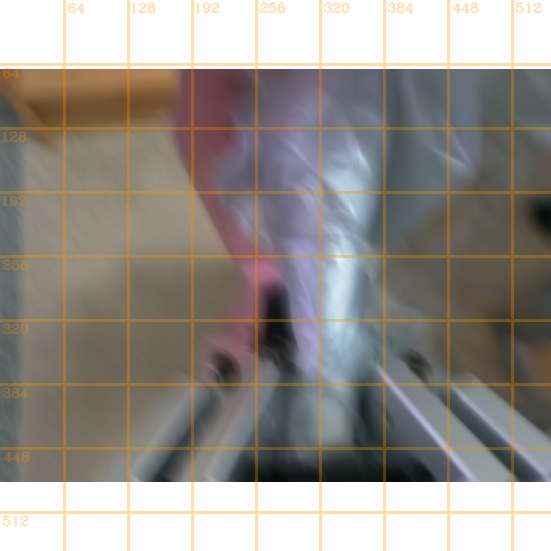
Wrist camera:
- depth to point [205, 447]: 68 millimetres
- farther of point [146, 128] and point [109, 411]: point [146, 128]
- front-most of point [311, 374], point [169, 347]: point [311, 374]
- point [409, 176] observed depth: 118 millimetres
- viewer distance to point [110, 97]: 367 millimetres
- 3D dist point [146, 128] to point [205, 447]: 449 millimetres
